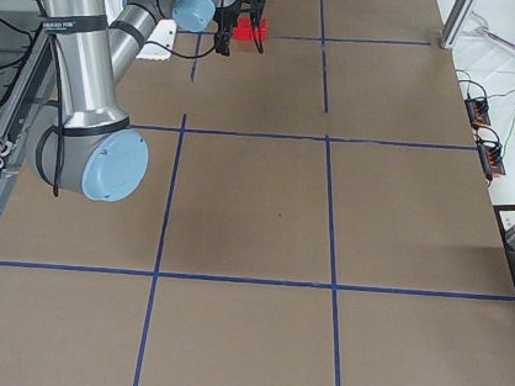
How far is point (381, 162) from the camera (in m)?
1.194
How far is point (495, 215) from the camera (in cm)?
111.7
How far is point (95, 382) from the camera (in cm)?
89.8
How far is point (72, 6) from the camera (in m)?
0.633
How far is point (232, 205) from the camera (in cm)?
112.1
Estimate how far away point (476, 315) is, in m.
0.973
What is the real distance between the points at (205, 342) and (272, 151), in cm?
50.3
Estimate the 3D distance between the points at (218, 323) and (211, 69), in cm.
74.7
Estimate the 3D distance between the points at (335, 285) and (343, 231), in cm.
13.5
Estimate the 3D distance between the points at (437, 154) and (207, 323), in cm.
73.7
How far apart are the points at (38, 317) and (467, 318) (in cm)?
91.3
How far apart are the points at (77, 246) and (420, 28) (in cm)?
123.1
